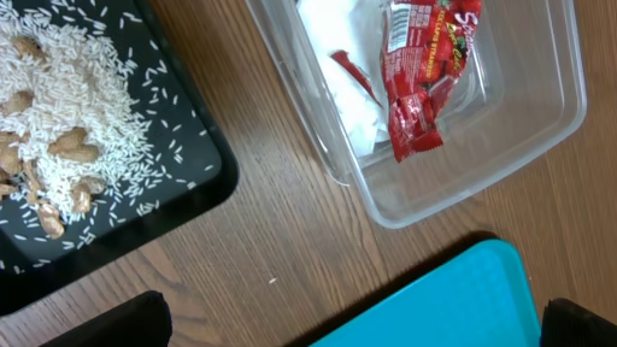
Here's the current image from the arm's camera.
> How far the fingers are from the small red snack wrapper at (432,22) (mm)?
About 227 mm from the small red snack wrapper at (432,22).
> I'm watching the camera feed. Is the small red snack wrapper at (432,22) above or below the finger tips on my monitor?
The small red snack wrapper at (432,22) appears above the finger tips in the picture.
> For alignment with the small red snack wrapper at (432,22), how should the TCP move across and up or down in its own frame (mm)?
Aligning the claw with the small red snack wrapper at (432,22) in the gripper frame takes 51 mm right and 49 mm up.
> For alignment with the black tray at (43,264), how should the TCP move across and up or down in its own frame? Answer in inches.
In the end effector's frame, pointing the fingers straight at the black tray at (43,264) calls for a shift of 8.7 in left and 4.1 in down.
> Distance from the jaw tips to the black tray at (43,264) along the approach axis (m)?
Close to 0.147 m.
